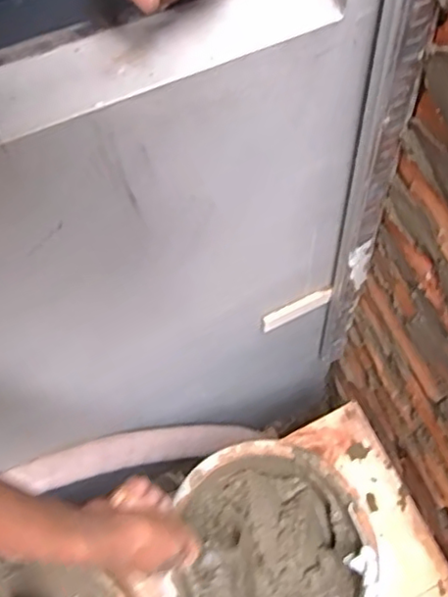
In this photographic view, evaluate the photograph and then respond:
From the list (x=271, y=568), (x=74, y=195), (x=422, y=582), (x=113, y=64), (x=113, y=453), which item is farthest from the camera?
(x=113, y=453)

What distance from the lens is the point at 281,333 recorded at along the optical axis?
95.3cm

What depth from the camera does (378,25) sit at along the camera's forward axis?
421mm

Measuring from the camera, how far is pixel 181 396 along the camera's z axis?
3.345 feet

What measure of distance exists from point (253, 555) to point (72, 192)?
48.2 cm

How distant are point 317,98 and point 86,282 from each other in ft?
0.826

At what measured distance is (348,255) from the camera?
703mm

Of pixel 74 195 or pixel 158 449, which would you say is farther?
pixel 158 449

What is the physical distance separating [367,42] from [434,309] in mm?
278

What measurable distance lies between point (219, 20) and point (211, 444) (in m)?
0.788

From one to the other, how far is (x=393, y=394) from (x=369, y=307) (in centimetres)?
14.4

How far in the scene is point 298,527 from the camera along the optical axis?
0.733 m

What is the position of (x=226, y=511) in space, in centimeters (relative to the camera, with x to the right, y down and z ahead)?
(0.5, 26.2, 76.5)

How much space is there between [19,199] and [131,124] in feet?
0.307

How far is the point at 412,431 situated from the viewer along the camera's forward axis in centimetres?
85.0

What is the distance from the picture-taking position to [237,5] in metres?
0.419

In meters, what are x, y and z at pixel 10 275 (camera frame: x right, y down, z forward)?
(-0.164, -0.017, 0.507)

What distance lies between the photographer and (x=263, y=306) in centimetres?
79.8

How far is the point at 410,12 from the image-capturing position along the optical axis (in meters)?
0.393

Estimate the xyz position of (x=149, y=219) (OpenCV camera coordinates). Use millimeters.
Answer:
(-60, -65, 521)

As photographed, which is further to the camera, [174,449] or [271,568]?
[174,449]

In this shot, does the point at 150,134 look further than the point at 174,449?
No

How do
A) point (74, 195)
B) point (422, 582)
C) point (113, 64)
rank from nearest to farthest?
point (113, 64) < point (74, 195) < point (422, 582)
